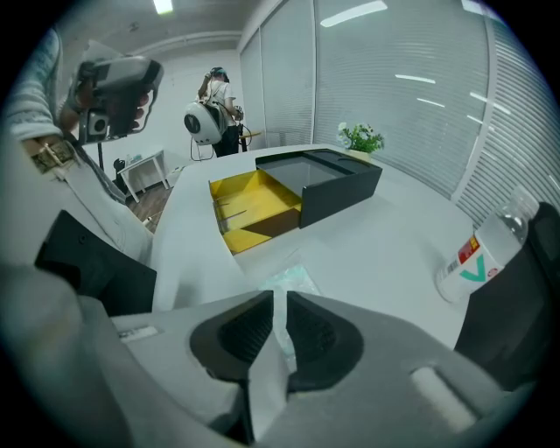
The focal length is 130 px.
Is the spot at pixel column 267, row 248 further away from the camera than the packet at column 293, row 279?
yep
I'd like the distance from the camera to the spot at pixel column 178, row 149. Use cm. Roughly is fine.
220 cm
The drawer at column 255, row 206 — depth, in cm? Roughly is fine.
28 cm
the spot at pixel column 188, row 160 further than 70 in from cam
yep
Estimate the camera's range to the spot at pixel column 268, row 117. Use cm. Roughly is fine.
161 cm
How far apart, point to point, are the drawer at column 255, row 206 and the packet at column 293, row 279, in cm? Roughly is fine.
18 cm
